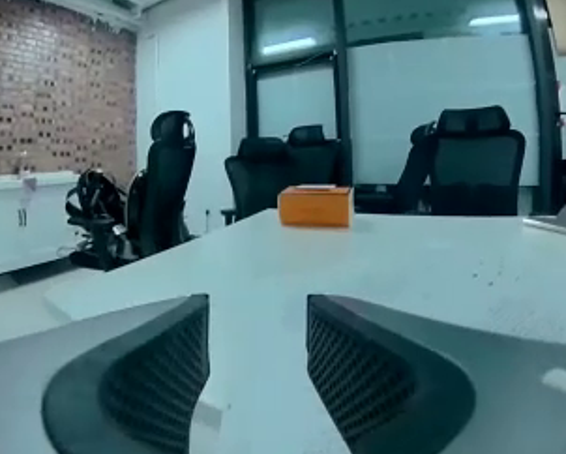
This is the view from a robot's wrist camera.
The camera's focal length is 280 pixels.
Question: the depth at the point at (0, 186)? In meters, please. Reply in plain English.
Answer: Along the camera's viewing axis, the point at (0, 186) is 1.35 m out.

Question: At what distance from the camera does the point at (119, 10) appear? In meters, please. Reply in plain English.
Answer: In this image, the depth of the point at (119, 10) is roughly 2.10 m.

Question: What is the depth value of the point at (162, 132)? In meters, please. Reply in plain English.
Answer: Looking through the camera, the point at (162, 132) is about 1.14 m away.

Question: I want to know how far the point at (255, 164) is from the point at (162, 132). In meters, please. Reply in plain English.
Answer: Taking depth into account, the point at (255, 164) and the point at (162, 132) are 0.74 m apart.

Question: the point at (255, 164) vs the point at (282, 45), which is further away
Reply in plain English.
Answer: Measured from the camera, the farther of the point at (255, 164) and the point at (282, 45) is the point at (282, 45).

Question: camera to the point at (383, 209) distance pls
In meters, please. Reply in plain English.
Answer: Measured from the camera, the point at (383, 209) is 1.71 m away.

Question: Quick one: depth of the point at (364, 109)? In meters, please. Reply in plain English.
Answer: From the viewpoint of this photo, the point at (364, 109) is 2.16 m away.

